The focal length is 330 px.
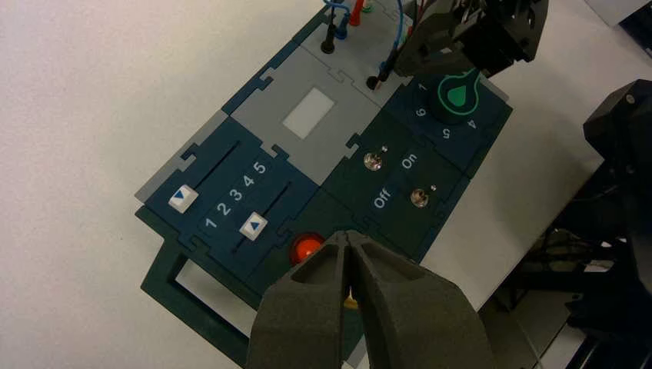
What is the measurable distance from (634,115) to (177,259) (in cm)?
45.5

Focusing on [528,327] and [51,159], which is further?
[528,327]

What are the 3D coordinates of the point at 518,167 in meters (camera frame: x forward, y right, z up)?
(0.433, 0.253, 0.024)

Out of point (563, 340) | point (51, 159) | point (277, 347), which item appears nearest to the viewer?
point (277, 347)

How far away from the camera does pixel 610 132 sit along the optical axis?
0.349m

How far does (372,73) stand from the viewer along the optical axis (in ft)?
1.066

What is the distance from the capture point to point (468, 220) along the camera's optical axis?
1.315ft

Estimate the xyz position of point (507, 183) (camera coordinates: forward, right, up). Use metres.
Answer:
(0.424, 0.233, 0.004)

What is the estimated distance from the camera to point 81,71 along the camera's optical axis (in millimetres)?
358

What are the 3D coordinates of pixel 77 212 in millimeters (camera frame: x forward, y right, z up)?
(324, -243, -26)

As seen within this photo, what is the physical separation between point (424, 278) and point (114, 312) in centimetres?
32.9

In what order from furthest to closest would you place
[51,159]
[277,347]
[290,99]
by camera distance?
1. [51,159]
2. [290,99]
3. [277,347]

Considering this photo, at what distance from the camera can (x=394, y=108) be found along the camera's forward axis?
1.049 ft

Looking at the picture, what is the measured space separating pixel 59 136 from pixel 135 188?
9.5cm

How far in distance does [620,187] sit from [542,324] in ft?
0.862

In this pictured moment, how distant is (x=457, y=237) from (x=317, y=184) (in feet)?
0.666

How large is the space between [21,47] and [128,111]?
0.429 feet

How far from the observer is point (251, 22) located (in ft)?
1.349

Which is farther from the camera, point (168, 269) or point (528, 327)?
point (528, 327)

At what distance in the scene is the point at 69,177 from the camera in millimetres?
330

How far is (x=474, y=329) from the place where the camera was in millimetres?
70

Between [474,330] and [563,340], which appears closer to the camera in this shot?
[474,330]

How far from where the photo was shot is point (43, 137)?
0.335 m
